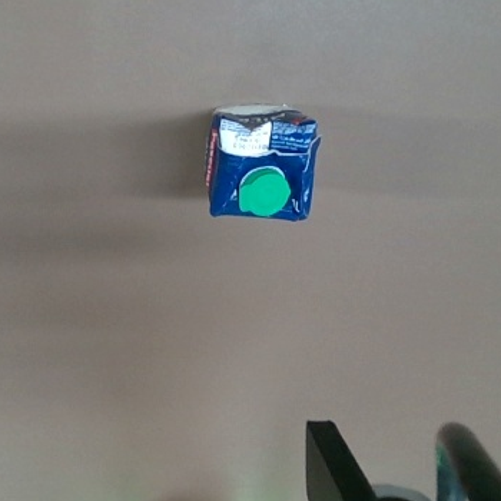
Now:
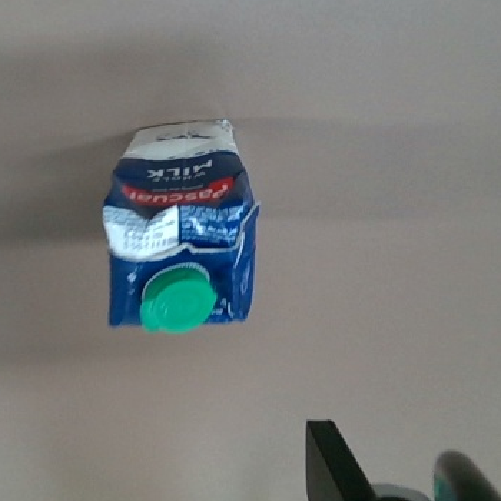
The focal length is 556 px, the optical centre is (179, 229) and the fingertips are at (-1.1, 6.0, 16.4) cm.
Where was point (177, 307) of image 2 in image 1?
[263, 195]
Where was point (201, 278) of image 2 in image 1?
[281, 176]
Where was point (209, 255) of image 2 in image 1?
[289, 157]
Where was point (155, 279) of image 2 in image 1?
[250, 174]
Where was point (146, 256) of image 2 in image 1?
[248, 154]
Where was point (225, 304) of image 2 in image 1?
[294, 202]
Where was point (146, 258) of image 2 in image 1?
[248, 155]
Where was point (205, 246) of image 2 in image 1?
[287, 152]
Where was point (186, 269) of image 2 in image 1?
[271, 170]
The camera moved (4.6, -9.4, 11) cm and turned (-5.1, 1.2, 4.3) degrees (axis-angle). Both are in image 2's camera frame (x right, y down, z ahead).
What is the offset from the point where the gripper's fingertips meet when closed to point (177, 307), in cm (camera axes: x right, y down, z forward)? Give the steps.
Same point in image 1: (263, 195)
Lens distortion: small
With the camera's turn undone = (263, 195) rotated by (5.1, -1.2, -4.3) degrees = (247, 139)
Parallax in y = 139 − 307 = -168 px
Pixels from centre = 139 − 229 = -90 px
Depth = (focal length × move down − pixels from centre × move ahead) / parallax = (556 × (-9.4) − (-90) × 11) / (-168) = (-5226.4 − (-990)) / (-168) = -4236.4 / (-168) = 25.2 cm
Right of the camera = (x − centre x) × depth / focal length = (177 − 179) × 25.2 / 556 = -0.1 cm
Down from the camera = (y − centre y) × depth / focal length = (307 − 229) × 25.2 / 556 = 3.5 cm
From the fingertips = (right, down, depth) − fingertips = (-0.1, 3.5, 25.2) − (-1.1, 6.0, 16.4) = (1.0, -2.5, 8.8) cm
Between the fingers? no
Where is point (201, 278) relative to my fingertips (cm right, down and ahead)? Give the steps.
Same point in image 1: (281, 176)
Lens distortion: small
With the camera's turn undone = (281, 176) rotated by (5.1, -1.2, -4.3) degrees = (264, 119)
Parallax in y = 119 − 278 = -159 px
Pixels from centre = 119 − 229 = -110 px
Depth = (focal length × move down − pixels from centre × move ahead) / parallax = (556 × (-9.4) − (-110) × 11) / (-159) = (-5226.4 − (-1210)) / (-159) = -4016.4 / (-159) = 25.3 cm
Right of the camera = (x − centre x) × depth / focal length = (201 − 179) × 25.3 / 556 = 1.0 cm
Down from the camera = (y − centre y) × depth / focal length = (278 − 229) × 25.3 / 556 = 2.2 cm
From the fingertips = (right, down, depth) − fingertips = (1.0, 2.2, 25.3) − (-1.1, 6.0, 16.4) = (2.1, -3.8, 8.9) cm
Between the fingers? no
